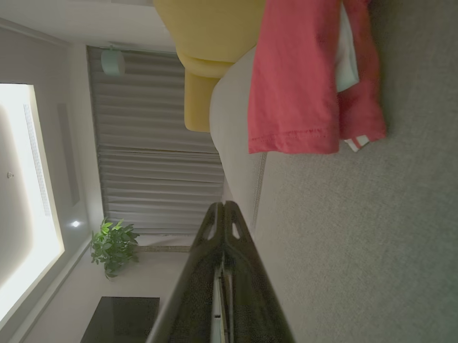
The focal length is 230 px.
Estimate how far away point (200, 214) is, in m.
4.22
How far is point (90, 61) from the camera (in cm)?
324.8
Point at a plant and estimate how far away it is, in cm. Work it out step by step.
Pixel: (113, 241)
Opposite edges: (113, 277), (115, 225)
Span in the image = √((115 - 113)² + (277 - 225)²) = 52 px
Real span ≈ 74.0 cm
Depth = focal length × real span / span in the image = 230 × 74.0 / 52 = 327.3 cm
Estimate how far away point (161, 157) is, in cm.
382.4
